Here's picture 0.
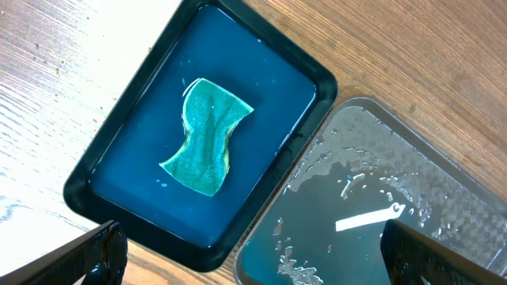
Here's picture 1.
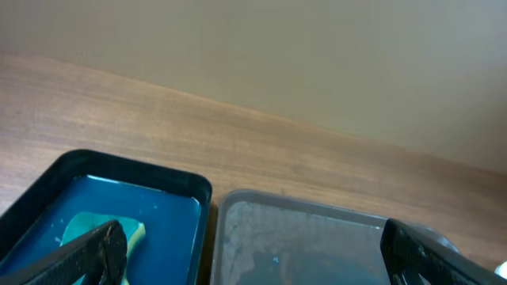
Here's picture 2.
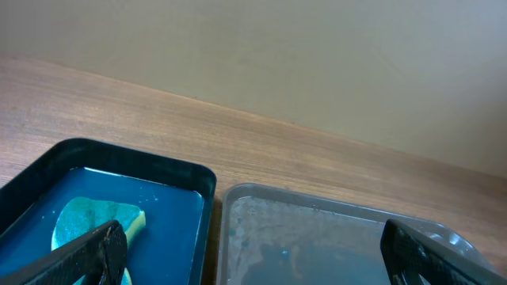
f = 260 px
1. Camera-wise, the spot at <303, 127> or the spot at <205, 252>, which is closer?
the spot at <205, 252>
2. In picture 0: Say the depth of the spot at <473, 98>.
about 36.4 centimeters
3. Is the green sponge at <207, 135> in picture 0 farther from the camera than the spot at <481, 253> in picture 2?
nope
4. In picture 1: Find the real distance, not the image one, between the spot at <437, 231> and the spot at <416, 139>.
about 30.6 centimeters
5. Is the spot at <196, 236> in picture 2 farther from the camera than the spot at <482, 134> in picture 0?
nope
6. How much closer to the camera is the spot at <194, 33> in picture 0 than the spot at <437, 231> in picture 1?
18.4 centimeters
